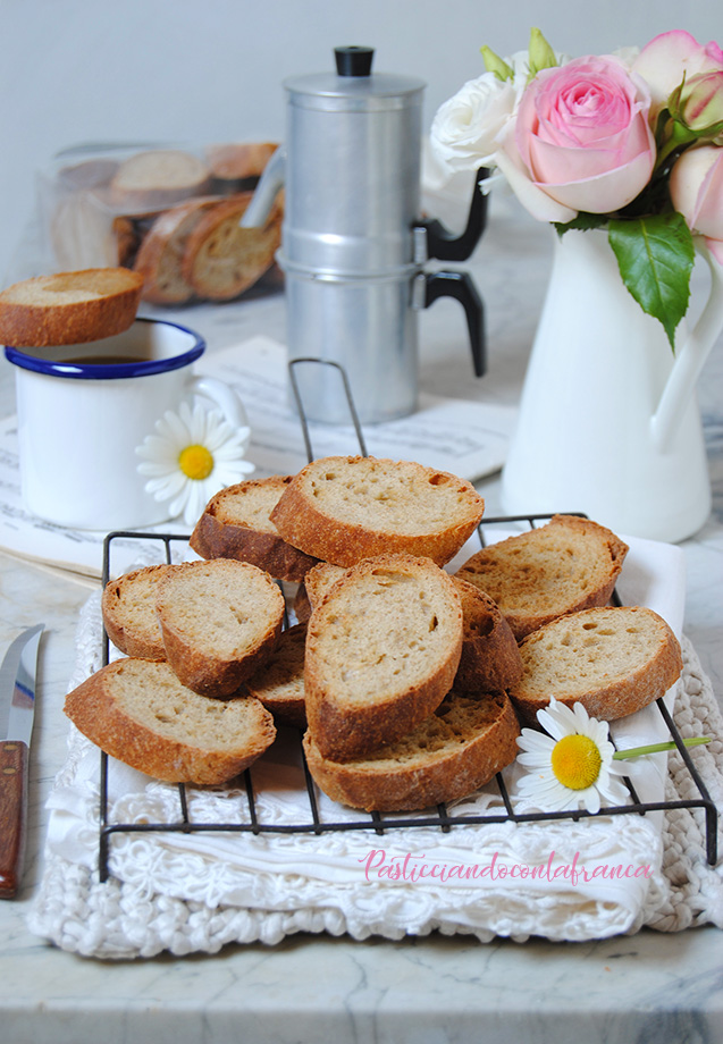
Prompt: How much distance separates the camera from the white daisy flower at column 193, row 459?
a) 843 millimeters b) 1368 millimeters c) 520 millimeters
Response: a

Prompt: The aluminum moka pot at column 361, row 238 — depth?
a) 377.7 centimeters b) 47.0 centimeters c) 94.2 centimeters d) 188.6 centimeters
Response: c

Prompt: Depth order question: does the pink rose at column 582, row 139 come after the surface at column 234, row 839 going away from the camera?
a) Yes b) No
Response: a

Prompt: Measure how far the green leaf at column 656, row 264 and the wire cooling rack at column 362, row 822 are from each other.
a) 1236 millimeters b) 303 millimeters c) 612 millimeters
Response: b

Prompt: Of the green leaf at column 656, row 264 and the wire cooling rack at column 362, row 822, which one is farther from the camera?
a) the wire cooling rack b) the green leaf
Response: b

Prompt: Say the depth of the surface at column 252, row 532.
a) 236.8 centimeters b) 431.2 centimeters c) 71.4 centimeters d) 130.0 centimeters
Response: c

